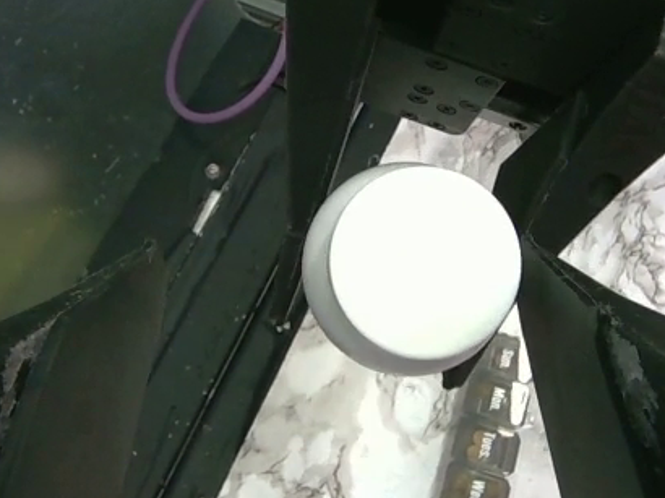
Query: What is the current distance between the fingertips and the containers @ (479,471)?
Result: 298mm.
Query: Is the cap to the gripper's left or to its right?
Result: Right.
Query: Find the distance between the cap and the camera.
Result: 125mm.
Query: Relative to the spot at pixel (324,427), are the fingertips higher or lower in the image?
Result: Higher.
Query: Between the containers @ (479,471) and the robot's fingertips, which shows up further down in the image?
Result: The containers @ (479,471).
